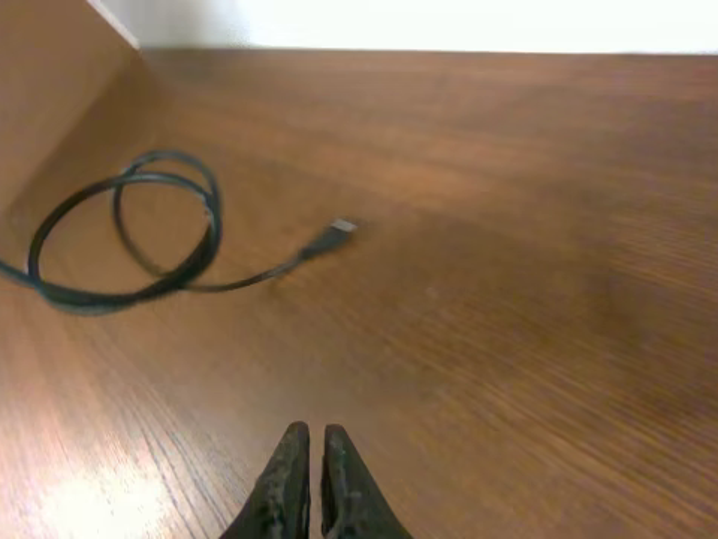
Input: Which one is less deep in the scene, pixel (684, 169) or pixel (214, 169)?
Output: pixel (684, 169)
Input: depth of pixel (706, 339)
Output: around 22.9cm
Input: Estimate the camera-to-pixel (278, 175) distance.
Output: around 46.2cm
